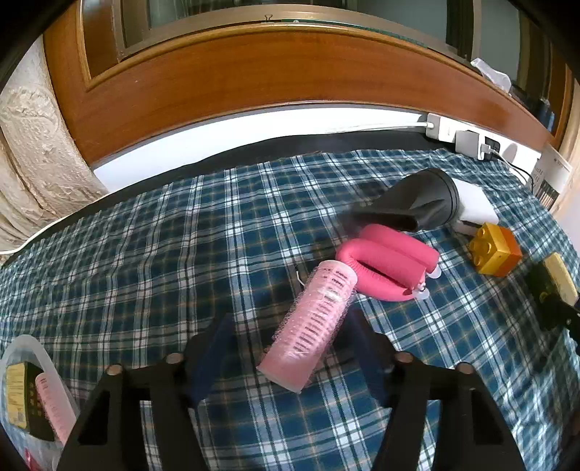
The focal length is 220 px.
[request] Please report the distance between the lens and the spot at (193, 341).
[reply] Maybe 8.4 cm.
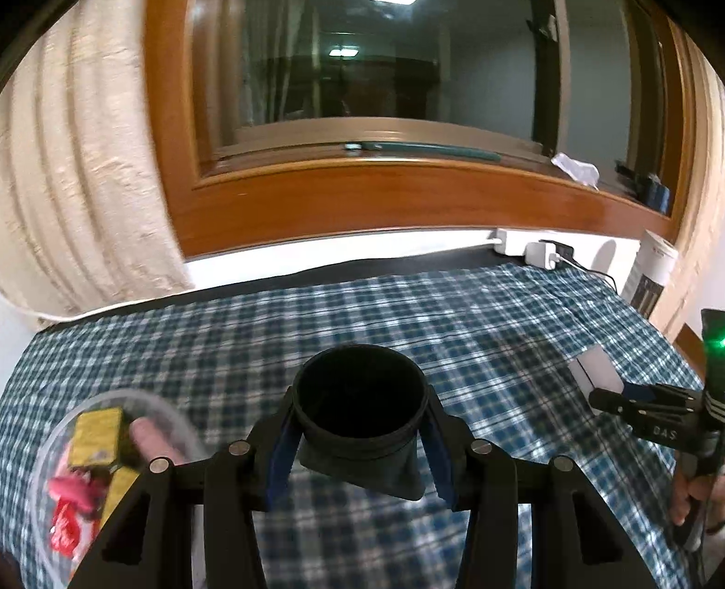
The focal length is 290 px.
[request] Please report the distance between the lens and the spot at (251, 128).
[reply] Maybe 40.4 cm.
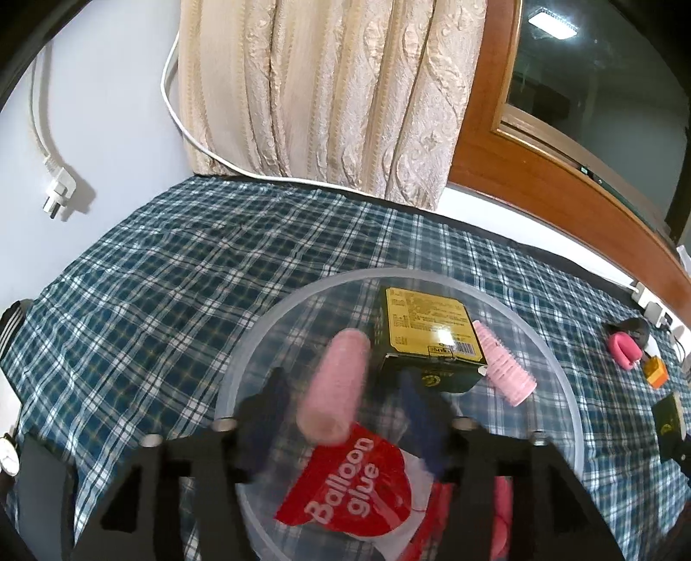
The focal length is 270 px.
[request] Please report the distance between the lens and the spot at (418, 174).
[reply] Maybe 34.3 cm.
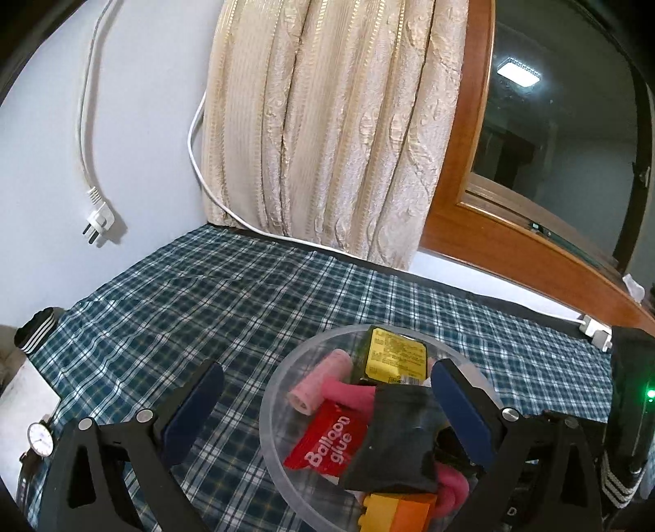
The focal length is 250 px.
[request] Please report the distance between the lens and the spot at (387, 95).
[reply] Maybe 29.5 cm.
